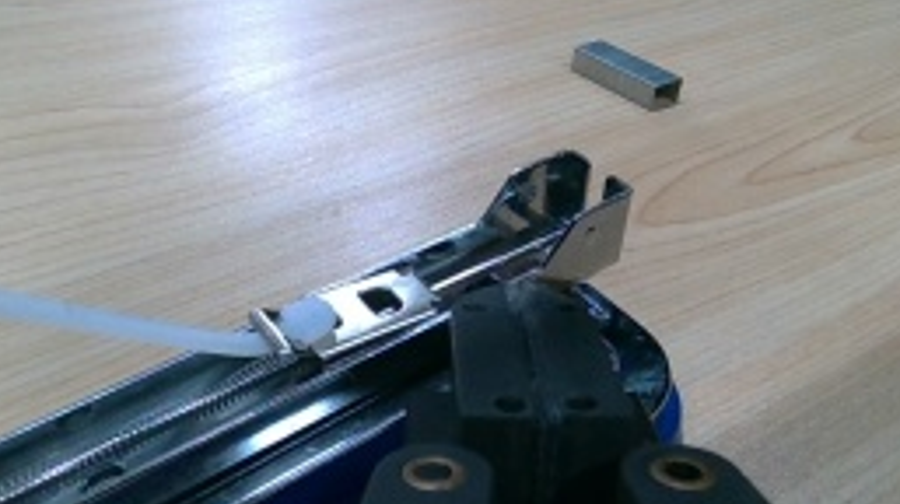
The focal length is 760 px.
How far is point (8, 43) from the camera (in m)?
0.255
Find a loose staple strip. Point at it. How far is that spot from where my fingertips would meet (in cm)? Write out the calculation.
Where the fingertips would meet: pixel (499, 362), depth: about 11.4 cm
Loose staple strip: pixel (628, 71), depth: about 23.5 cm
Forward = object depth - fingertip depth = 23.5 - 11.4 = 12.1 cm
Right of the fingertips: about 5.0 cm
Down from the fingertips: about -8.2 cm
Distance = sqrt(forward^2 + right^2 + down^2) = sqrt(12.1^2 + 5.0^2 + (-8.2)^2) = 15.4 cm
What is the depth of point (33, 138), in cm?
20.6
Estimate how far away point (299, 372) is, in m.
0.088
